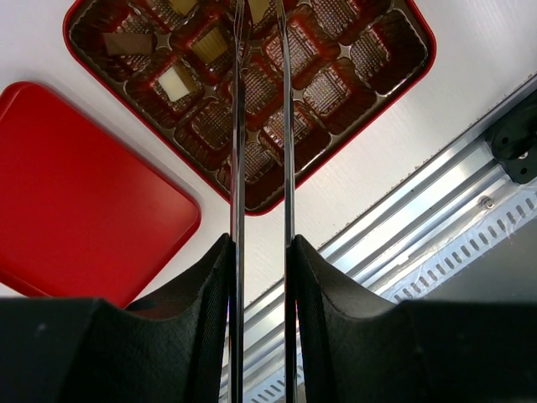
Pushing it away from the image centre, which direction does the red lid go: right or left? Return JSON.
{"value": "left"}
Sweeping left in the camera image, does the gripper travel away from or toward the red lid? Return JSON.
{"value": "toward"}
Sweeping your eyes across from the right edge, would the tray at (361, 52) be seen before or after the midpoint? Return JSON.
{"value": "before"}
